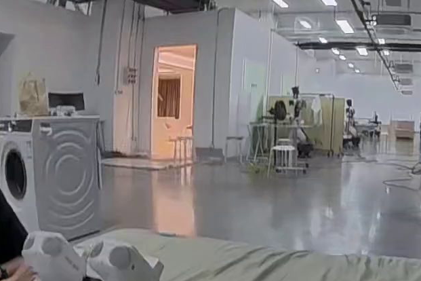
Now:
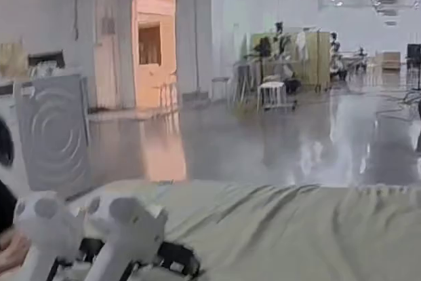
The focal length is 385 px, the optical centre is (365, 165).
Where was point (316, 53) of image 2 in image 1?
[331, 119]
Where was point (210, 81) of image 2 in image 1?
[224, 138]
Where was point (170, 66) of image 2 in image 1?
[187, 120]
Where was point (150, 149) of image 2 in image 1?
[161, 199]
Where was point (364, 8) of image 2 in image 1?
[380, 76]
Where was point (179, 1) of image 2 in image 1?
[199, 58]
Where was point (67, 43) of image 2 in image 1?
[88, 87]
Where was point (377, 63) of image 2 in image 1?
[391, 131]
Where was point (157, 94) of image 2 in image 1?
[172, 146]
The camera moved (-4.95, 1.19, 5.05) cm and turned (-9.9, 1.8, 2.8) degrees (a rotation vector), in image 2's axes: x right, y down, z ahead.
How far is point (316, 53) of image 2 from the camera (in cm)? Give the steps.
In image 1: (331, 119)
Lens distortion: small
Without the rotation = (331, 119) rotated by (9.9, -1.8, -2.8) degrees = (313, 51)
Shift in x = 313 - 316 = -3 px, too small to triangulate
Depth ≈ 663.2 cm
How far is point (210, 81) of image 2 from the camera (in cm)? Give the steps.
In image 1: (224, 138)
Lens distortion: too large to triangulate
Depth ≈ 638.2 cm
